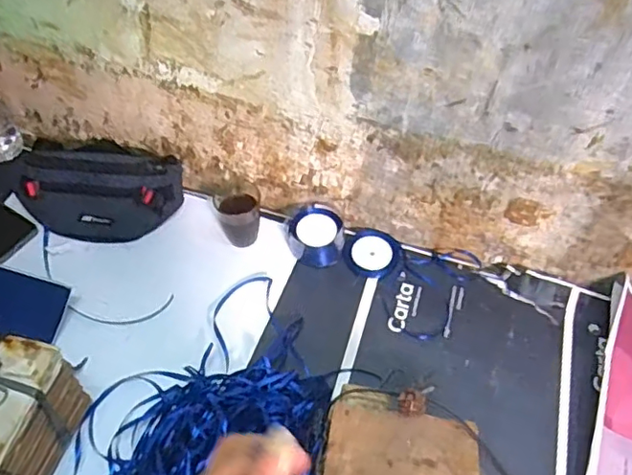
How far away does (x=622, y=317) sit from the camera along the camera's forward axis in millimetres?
803

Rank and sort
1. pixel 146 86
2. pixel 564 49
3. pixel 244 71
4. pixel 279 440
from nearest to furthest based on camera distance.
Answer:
pixel 279 440
pixel 564 49
pixel 244 71
pixel 146 86

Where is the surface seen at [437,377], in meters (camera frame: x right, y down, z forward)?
(0.162, 0.188, 0.765)

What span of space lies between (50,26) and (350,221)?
51.5cm

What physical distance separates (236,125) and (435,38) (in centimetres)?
32.6

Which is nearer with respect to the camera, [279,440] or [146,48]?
[279,440]

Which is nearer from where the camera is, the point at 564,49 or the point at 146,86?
the point at 564,49

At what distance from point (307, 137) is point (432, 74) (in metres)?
0.209

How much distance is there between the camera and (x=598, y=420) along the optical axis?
2.329 feet

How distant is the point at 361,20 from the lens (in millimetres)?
638

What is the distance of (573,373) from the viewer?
777 mm

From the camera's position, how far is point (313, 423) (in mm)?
682

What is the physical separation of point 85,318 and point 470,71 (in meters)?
0.596

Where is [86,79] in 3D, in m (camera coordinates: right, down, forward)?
(-0.346, -0.239, 0.861)

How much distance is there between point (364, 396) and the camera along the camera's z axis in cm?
65.3

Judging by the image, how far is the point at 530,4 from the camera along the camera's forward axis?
1.851 ft

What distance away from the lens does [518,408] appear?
740 millimetres

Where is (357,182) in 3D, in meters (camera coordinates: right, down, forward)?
(0.061, -0.081, 0.839)

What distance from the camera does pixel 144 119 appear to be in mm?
886

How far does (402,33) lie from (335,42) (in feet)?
0.268

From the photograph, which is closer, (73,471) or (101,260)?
(73,471)

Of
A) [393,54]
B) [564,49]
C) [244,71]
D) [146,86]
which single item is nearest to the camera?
[564,49]

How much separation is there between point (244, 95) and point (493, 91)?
32.7 cm
